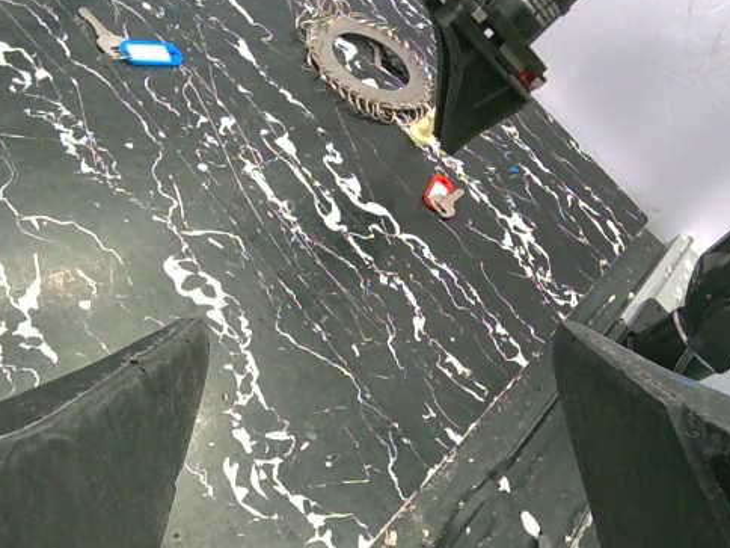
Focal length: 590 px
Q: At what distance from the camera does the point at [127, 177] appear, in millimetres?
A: Approx. 381 millimetres
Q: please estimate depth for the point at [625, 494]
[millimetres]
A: Approx. 105 millimetres
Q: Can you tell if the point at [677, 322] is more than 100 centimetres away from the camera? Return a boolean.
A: False
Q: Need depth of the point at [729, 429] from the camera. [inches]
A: Approx. 3.1 inches
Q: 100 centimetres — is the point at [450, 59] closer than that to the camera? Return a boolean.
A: True
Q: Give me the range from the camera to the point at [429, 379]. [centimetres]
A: Approx. 40.8 centimetres
